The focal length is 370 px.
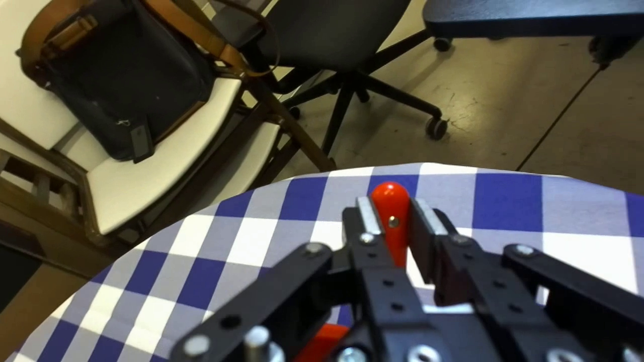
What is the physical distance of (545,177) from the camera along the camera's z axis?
0.24 meters

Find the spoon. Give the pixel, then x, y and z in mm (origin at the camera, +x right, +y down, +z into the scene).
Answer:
[390, 201], at (30, 9, 162)

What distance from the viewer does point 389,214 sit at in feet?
0.53

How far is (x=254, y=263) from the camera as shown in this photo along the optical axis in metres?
0.31

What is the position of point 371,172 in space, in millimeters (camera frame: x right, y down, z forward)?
(41, -7, 307)

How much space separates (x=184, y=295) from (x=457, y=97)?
113.9cm

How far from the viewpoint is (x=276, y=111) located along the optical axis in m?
0.88

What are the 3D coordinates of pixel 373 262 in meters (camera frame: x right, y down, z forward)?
(0.016, 0.025, 0.113)

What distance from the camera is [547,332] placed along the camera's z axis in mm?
77

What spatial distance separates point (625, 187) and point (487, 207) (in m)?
0.87

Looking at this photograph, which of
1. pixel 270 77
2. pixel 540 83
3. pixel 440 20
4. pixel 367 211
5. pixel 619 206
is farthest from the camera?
pixel 540 83

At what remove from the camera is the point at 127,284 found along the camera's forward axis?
0.38 m

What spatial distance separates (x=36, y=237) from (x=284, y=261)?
32.86 inches

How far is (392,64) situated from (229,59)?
881 mm

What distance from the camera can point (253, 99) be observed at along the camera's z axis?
89.5 cm

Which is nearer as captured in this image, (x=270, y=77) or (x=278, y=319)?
(x=278, y=319)

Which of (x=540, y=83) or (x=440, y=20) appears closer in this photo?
(x=440, y=20)

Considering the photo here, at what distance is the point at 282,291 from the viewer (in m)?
0.10
